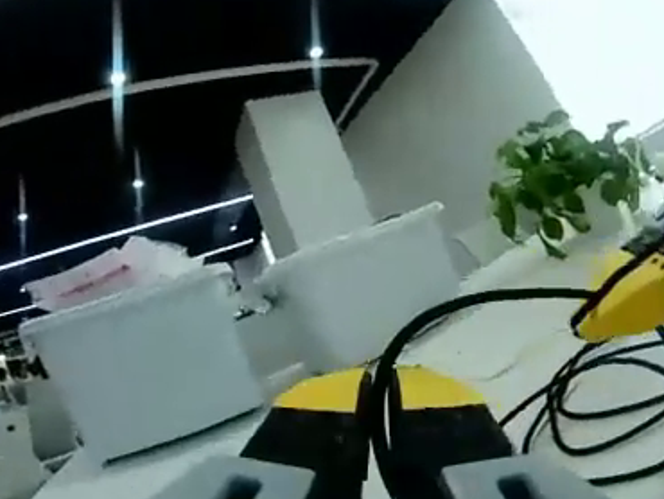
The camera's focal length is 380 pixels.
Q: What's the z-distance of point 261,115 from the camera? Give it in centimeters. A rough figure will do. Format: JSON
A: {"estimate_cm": 307}
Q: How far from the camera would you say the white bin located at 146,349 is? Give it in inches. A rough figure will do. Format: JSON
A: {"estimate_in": 23}
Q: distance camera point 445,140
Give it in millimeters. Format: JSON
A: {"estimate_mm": 3207}
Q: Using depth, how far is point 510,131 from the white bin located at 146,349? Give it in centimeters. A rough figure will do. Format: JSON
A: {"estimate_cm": 282}
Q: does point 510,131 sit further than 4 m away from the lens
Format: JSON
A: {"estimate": false}
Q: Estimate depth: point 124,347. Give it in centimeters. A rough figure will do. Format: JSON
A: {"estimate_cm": 57}
